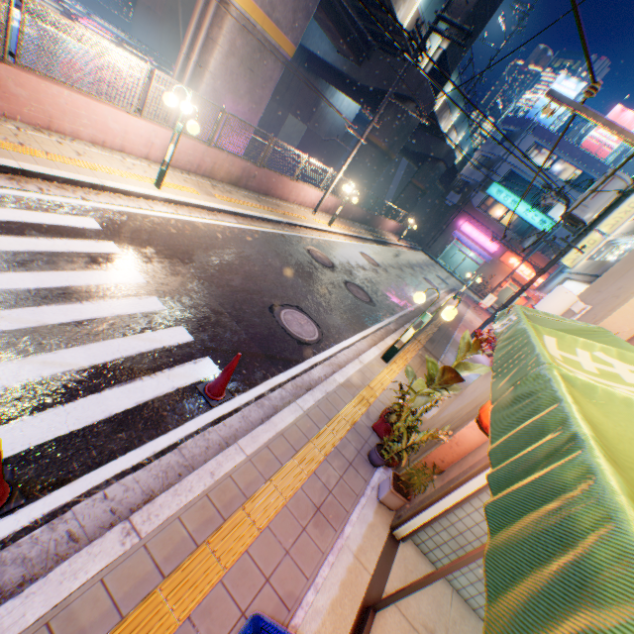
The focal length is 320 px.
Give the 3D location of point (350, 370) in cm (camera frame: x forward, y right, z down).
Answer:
(693, 73, 118)

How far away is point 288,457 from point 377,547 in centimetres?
158

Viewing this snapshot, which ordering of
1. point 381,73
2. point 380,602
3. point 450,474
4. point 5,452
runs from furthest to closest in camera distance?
1. point 381,73
2. point 450,474
3. point 380,602
4. point 5,452

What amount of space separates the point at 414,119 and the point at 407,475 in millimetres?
23951

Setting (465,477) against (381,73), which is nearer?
(465,477)

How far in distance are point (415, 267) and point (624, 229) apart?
39.8 ft

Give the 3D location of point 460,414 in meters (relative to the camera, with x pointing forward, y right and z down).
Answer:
(4.80, 2.17, 1.48)

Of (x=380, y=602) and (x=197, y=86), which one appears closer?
(x=380, y=602)

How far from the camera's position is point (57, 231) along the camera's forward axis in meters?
5.30

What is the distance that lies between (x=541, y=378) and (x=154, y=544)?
328 cm

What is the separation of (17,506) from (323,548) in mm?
2945

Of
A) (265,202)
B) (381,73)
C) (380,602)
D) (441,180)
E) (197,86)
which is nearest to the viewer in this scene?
(380,602)

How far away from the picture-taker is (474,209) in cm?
3509

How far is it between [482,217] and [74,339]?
39.0 meters

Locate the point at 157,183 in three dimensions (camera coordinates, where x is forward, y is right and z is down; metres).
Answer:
(8.20, -4.14, -3.45)

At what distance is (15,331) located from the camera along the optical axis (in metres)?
3.68

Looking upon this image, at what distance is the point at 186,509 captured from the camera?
10.3 feet

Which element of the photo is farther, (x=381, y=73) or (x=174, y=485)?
(x=381, y=73)

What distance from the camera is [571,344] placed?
7.67 feet

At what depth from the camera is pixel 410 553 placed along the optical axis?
14.0 feet

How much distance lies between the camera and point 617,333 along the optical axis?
335 centimetres

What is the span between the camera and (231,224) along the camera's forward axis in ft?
32.4

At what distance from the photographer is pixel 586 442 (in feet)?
2.74
